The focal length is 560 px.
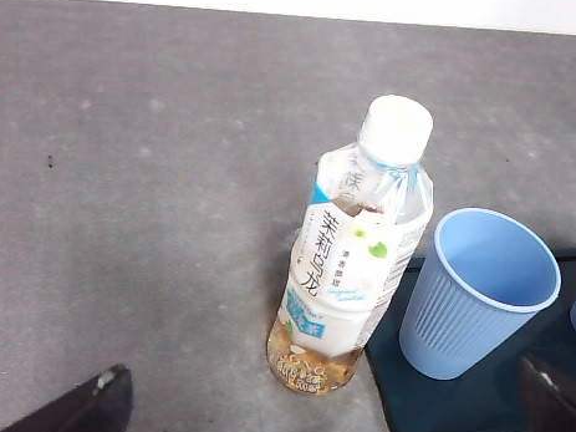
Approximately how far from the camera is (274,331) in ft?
1.22

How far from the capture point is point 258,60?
2.085 ft

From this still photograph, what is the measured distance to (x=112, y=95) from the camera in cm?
54.8

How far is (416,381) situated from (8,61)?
463 millimetres

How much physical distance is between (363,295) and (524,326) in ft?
0.71

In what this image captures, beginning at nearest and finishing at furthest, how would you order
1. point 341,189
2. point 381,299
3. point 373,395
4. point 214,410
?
point 341,189 → point 381,299 → point 214,410 → point 373,395

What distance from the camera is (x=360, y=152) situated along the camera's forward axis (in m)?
0.26

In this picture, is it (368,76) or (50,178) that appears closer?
(50,178)

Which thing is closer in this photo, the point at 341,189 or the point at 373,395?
the point at 341,189

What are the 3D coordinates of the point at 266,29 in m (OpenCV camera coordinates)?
(-0.024, -0.221, 0.685)

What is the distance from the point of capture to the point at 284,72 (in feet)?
2.07

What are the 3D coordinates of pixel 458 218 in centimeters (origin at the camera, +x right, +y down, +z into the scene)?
(11.2, 0.2, 36.4)

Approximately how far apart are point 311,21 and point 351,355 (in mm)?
497

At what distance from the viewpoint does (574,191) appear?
23.25 inches

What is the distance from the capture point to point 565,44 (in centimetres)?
82.5

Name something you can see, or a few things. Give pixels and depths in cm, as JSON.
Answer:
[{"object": "pale bottle", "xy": [355, 255], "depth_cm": 27.6}]

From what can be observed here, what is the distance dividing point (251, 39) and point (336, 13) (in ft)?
0.44

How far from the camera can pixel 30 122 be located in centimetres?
50.3
